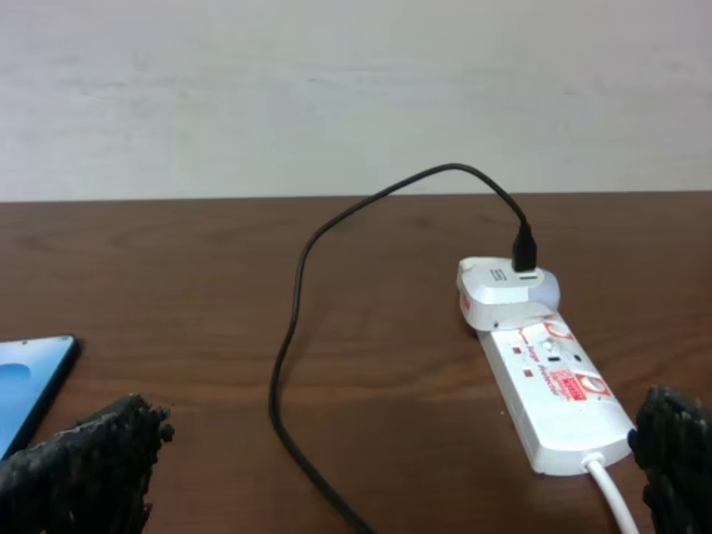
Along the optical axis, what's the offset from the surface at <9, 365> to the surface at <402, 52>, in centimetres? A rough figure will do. 18 centimetres
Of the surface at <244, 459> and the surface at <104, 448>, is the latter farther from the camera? nope
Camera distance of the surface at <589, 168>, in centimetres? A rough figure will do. 60 centimetres
